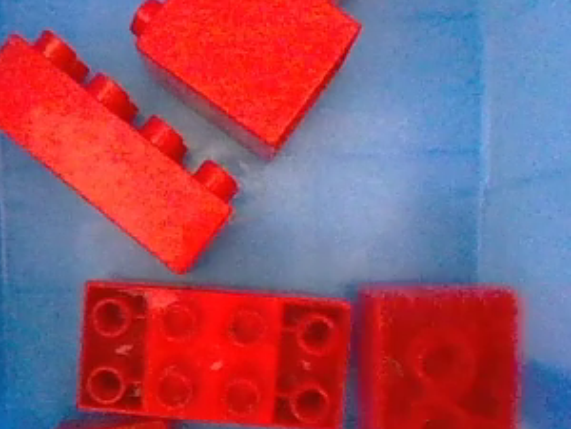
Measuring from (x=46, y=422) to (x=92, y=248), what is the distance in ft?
0.159

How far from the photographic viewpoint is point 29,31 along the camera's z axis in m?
0.193

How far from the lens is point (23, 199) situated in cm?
19.1

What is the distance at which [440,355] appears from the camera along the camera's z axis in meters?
0.169

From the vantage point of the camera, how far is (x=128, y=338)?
0.555 feet

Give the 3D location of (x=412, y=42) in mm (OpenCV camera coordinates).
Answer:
(30, -42, 198)

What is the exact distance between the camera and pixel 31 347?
19.0 cm

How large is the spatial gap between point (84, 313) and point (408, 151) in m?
0.090

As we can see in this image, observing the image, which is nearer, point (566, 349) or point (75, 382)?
point (566, 349)

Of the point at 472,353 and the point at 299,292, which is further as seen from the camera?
the point at 299,292

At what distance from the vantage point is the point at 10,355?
0.624 feet

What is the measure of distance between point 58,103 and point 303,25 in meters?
0.056

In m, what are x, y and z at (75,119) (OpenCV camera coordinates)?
(-0.047, -0.021, 0.164)

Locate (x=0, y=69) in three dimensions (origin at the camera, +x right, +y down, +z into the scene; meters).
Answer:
(-0.063, -0.033, 0.164)

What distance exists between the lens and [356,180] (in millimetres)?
196

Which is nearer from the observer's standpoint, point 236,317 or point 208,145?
point 236,317

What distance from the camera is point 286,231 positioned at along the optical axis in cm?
19.5

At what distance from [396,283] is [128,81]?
8.6 centimetres

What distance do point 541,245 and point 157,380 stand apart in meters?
0.086

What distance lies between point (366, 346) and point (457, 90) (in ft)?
0.226

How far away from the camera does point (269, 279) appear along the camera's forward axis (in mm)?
194
